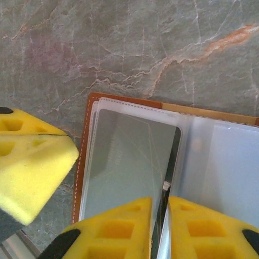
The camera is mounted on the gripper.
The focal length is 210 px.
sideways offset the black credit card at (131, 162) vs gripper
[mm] left 16
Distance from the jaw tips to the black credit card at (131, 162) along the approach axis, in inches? 1
